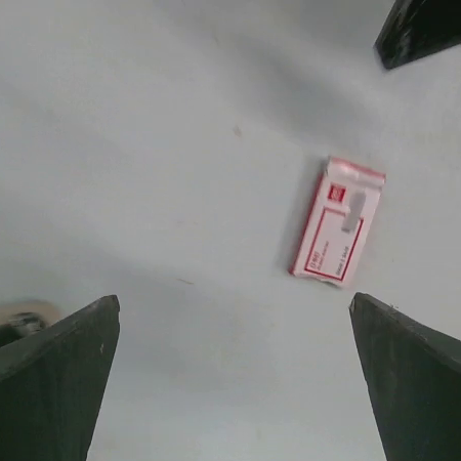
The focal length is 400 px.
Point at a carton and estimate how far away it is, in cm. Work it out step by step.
Position in the image: (337, 220)
Endpoints: (320, 280), (356, 165)
Size in pixels = sqrt((356 - 320)**2 + (280 - 165)**2) = 121 px
Physical size ~ 7.7 cm
Depth = focal length * physical size / size in pixels = 400 * 7.7 / 121 = 25.5 cm
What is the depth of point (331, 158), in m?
0.255
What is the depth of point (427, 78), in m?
0.256
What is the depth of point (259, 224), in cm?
26.5
